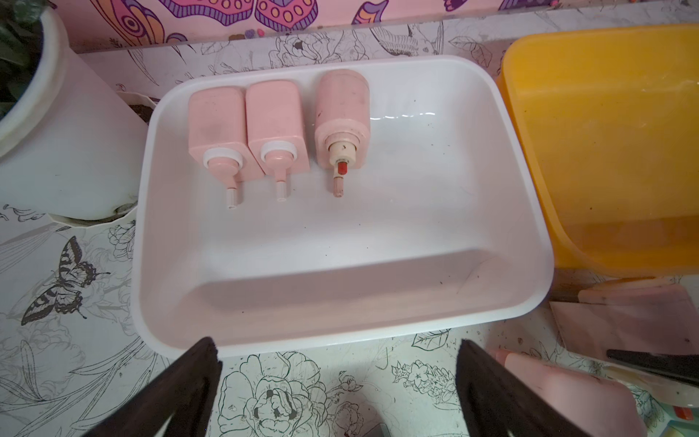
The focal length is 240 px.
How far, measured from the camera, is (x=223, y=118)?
0.229m

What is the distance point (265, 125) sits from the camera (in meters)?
0.227

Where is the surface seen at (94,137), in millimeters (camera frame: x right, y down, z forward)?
(-212, -62, 213)

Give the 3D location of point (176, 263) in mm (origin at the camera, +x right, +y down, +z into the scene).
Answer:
(-162, 46, 246)

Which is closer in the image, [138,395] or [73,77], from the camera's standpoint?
[138,395]

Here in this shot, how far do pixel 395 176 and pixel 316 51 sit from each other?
203mm

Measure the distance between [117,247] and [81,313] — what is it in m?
0.069

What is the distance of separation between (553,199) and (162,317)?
0.420m

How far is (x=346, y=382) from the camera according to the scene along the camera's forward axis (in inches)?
9.48

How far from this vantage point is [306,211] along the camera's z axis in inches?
11.09

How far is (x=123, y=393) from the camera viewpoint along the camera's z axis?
237mm

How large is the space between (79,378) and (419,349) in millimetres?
338

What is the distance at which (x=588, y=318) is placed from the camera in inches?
8.50

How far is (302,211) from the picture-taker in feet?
0.924

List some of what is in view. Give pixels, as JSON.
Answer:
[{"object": "white storage box", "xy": [378, 333]}]

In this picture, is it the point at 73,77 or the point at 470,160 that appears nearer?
the point at 73,77

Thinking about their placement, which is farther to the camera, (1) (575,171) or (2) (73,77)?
(1) (575,171)

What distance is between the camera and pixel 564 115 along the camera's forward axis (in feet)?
1.017
